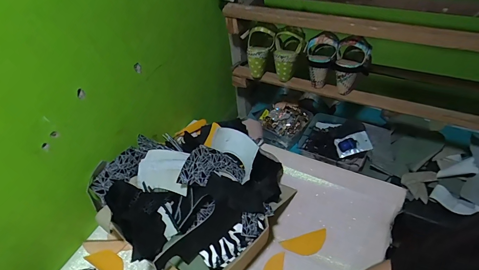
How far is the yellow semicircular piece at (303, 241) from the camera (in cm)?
66.0
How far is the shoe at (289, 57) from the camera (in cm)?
84.8
